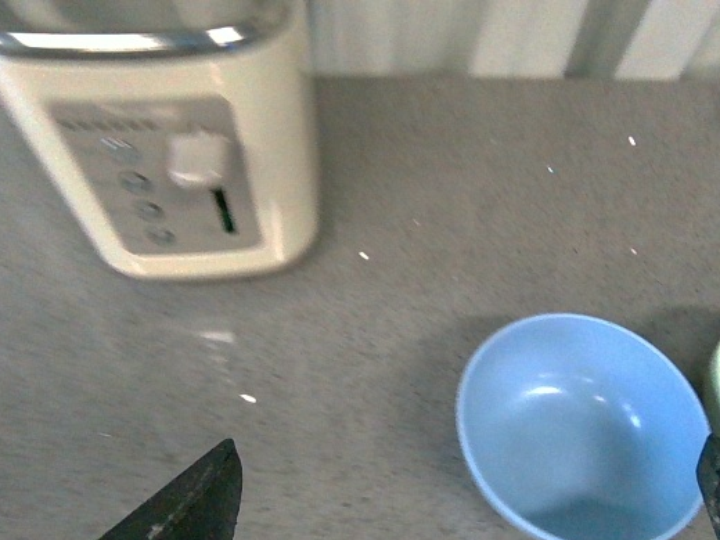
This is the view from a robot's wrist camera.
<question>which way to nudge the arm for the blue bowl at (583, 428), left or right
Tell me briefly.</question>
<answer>Right.</answer>
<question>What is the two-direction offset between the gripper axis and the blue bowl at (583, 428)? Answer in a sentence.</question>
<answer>Go 0.106 metres right and 0.162 metres down.</answer>
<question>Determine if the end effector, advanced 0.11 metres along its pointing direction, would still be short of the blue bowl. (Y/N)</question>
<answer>Y</answer>
